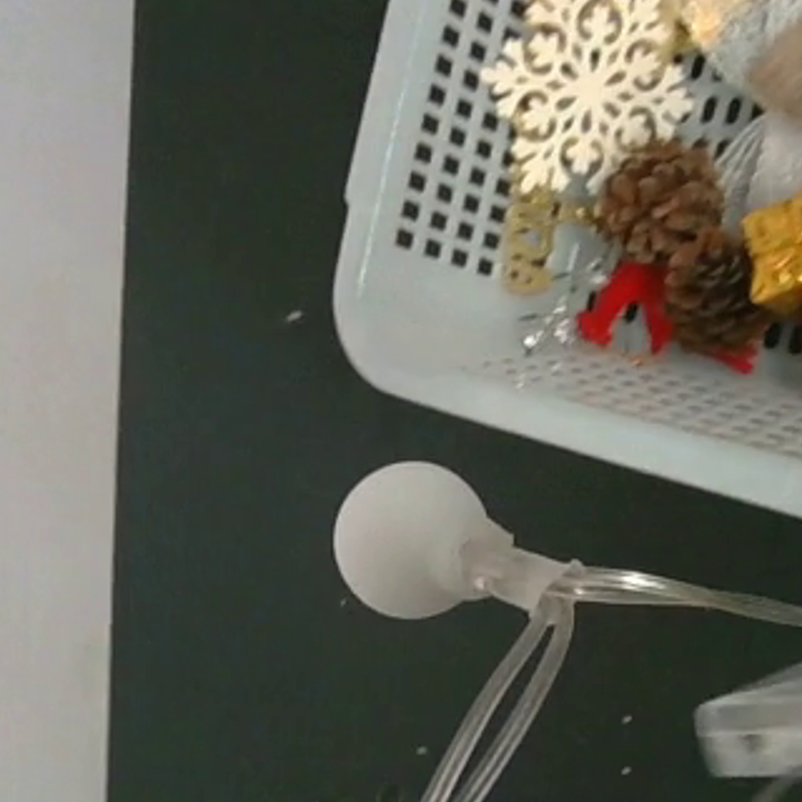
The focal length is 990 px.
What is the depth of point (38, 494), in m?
0.557
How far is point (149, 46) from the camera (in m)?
0.587
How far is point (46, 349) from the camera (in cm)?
55.7
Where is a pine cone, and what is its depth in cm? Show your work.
Location: (662, 196)
Edges: (608, 236), (713, 164)
Size in pixels = √((713 − 608)² + (236 − 164)²) = 127 px
Physical size ≈ 4.3 cm
Depth = focal length × physical size ÷ size in pixels = 990 × 4.3 ÷ 127 = 33.5 cm
